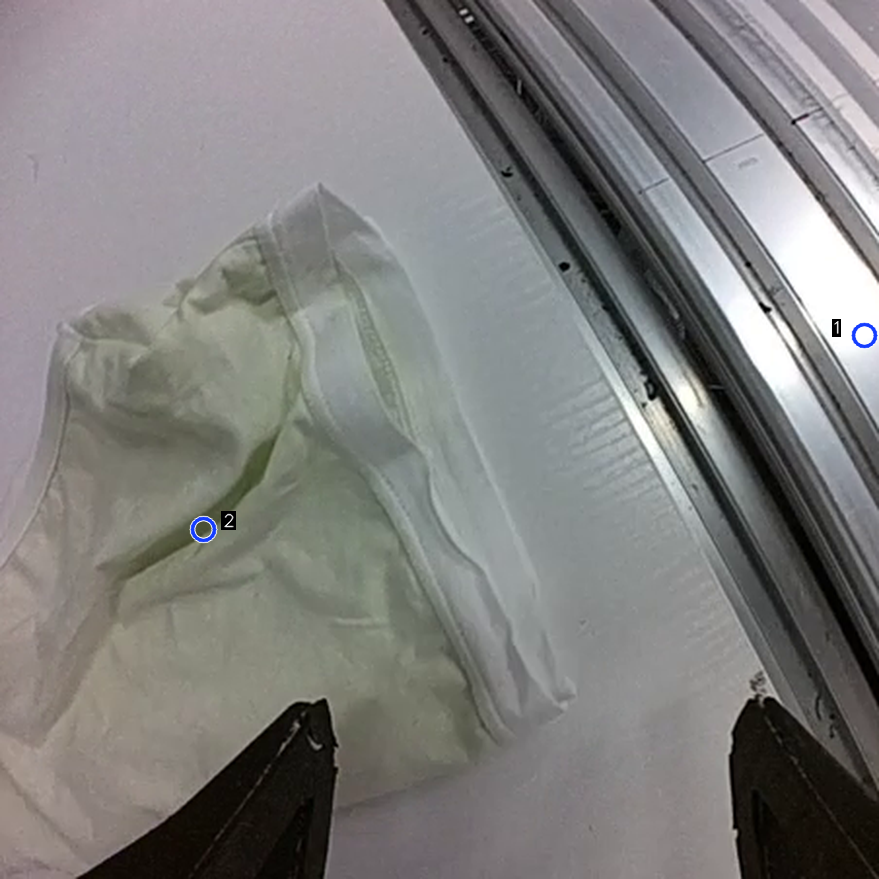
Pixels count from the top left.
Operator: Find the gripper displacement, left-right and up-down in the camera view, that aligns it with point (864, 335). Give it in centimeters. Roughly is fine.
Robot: Right 8 centimeters / up 4 centimeters
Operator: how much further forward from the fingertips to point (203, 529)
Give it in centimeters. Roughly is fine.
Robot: Approximately 7 centimeters
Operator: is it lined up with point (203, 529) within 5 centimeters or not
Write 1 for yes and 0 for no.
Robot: 0
